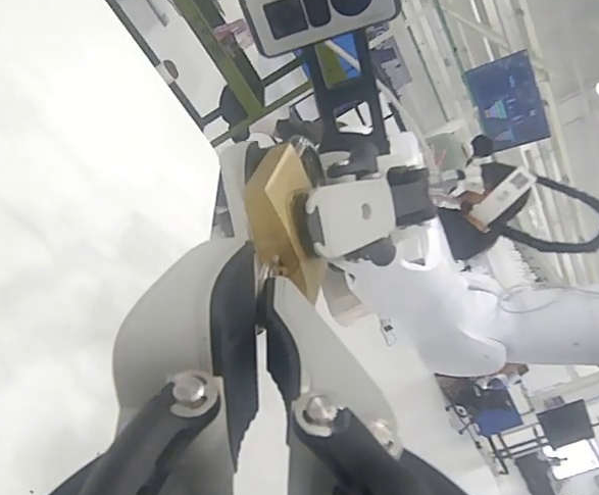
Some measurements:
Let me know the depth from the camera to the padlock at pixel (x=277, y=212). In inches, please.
5.4 in

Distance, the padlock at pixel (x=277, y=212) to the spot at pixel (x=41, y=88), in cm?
34.1 cm

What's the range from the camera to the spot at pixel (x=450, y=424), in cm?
467.2 cm

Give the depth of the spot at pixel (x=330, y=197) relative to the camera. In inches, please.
5.8 in

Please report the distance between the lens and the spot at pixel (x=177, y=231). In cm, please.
48.5 cm

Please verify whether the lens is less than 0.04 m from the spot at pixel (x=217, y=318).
no

